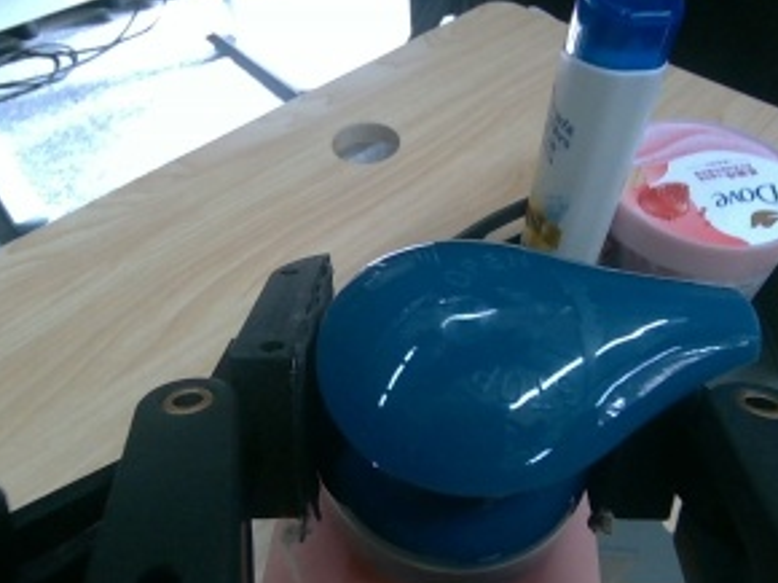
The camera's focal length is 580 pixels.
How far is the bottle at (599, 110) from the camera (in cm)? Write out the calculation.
Real span ~ 3.5 cm
Opposite edges: (554, 97), (645, 123)
Apparent span = sqrt((645 - 554)**2 + (123 - 97)**2) = 95 px
Distance = focal length * real span / apparent span = 580 * 3.5 / 95 = 21.4 cm
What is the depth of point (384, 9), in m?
1.818
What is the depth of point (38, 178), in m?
1.367
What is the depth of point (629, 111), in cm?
21.6
